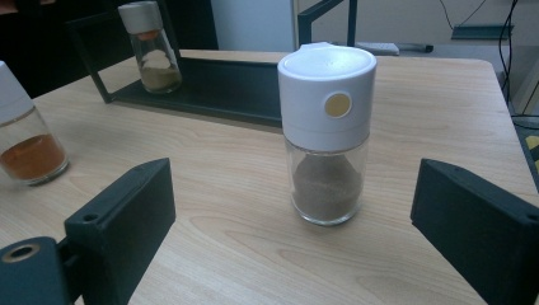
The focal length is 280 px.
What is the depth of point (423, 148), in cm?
33.0
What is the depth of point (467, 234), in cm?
7.6
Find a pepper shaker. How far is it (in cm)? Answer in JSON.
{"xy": [326, 130], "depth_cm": 18.9}
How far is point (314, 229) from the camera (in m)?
0.253
